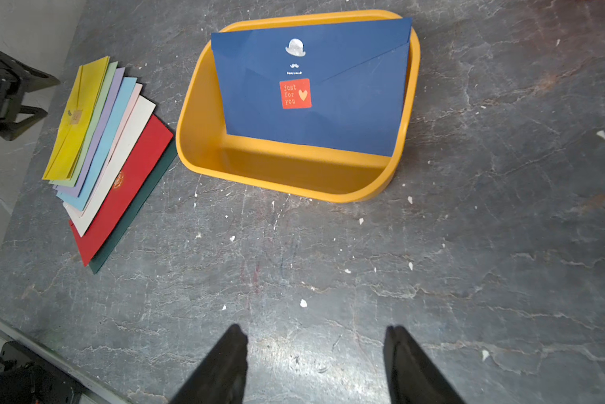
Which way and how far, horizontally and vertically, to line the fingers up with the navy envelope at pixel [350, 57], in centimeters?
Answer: right by 2.4 centimeters, up by 7.7 centimeters
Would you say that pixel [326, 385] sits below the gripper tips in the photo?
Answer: yes
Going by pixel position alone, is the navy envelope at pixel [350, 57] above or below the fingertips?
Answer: above
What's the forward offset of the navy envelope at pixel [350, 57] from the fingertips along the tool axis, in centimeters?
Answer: about 18.6 centimeters
